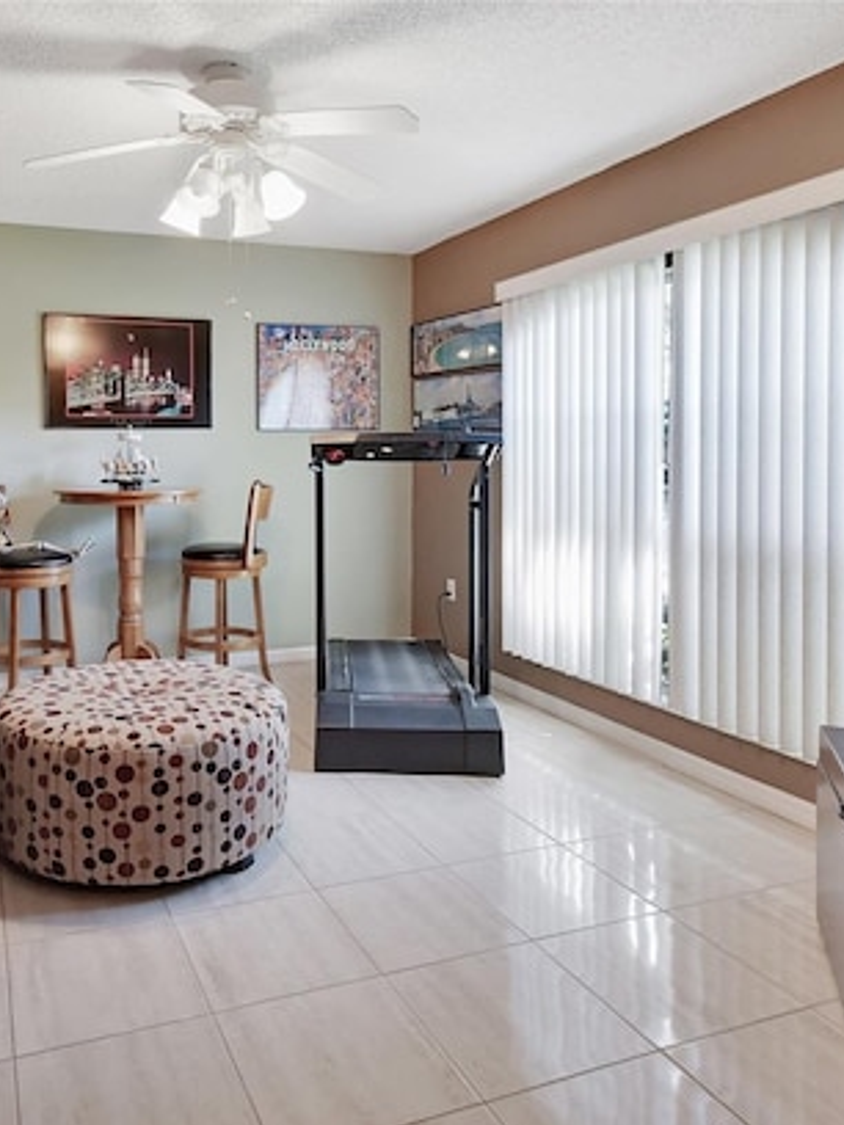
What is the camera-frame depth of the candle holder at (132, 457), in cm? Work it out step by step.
Opposite edges: (129, 426), (129, 489)
Real span parallel to the image plane ≈ 33.0 cm
Span in pixels = 489 − 426 = 63 px
Focal length ≈ 940 px
Distance = focal length × real span ÷ span in pixels = 940 × 33.0 ÷ 63 = 492.4 cm
